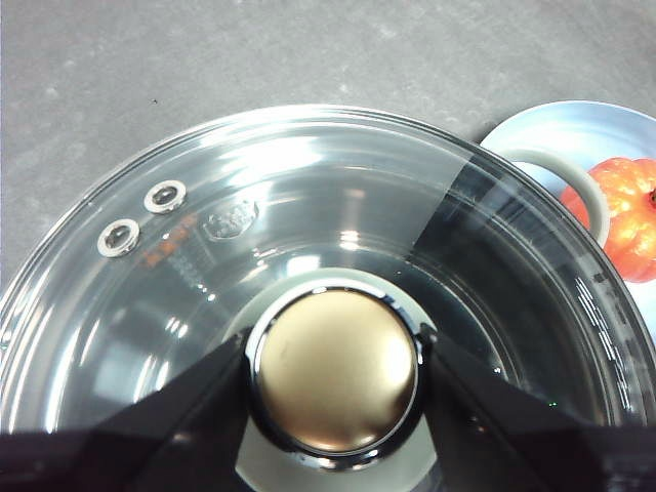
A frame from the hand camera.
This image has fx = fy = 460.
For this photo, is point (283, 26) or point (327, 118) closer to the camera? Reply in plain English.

Point (327, 118) is closer.

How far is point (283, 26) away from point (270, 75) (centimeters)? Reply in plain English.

That's roughly 5.9 cm.

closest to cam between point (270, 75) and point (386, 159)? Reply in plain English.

It's point (386, 159).

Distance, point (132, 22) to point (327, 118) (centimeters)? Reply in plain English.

34.2 cm or so.

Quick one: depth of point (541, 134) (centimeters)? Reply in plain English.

The camera is 37.5 cm from point (541, 134).

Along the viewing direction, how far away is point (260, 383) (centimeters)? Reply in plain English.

I'd say 10.5 cm.

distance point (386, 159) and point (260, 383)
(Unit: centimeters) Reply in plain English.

That's roughly 11.4 cm.

